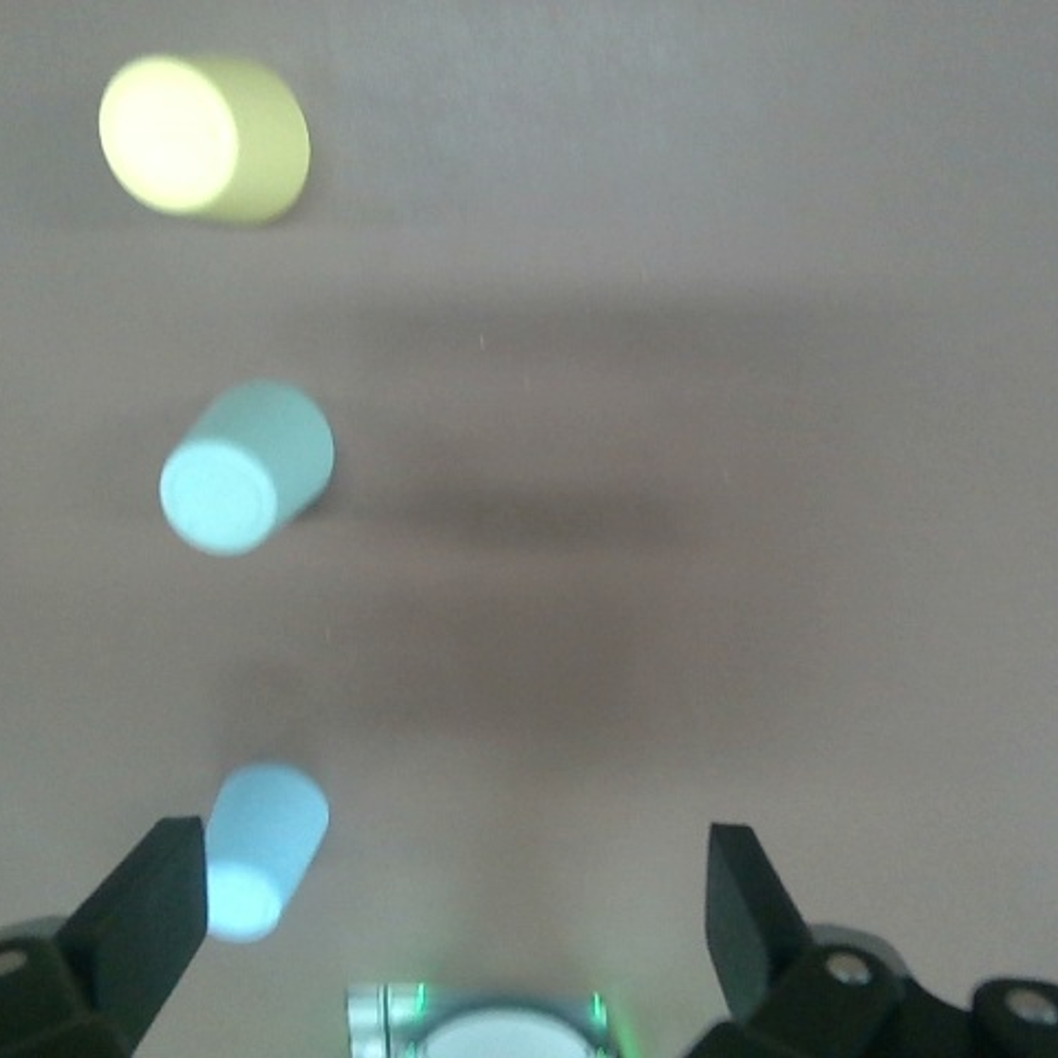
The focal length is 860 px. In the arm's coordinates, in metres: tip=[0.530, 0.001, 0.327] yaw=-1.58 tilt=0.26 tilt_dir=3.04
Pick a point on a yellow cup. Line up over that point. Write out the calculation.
Yellow cup: pixel (203, 137)
Where the gripper would land: (510, 424)
Gap right in the image ≈ -0.119 m
Gap up in the image ≈ 0.139 m
Image right, in the arm's axes = (cos(yaw), sin(yaw)) = (cos(-1.58), sin(-1.58)) = (-0.009, -1.000)
Image up, in the arm's axes = (-sin(yaw), cos(yaw)) = (1.000, -0.009)
Move = gap right * image right + gap up * image up = -0.119 * (-0.009, -1.000) + 0.139 * (1.000, -0.009) = (0.140, 0.118) m
Target = tip + move = (0.530, 0.001) + (0.140, 0.118) = (0.670, 0.119) m
Distance to move = sqrt(0.140^2 + 0.118^2) = 0.183 m
Lined up already (within 0.02 m)? 0.183 >= 0.02, so no
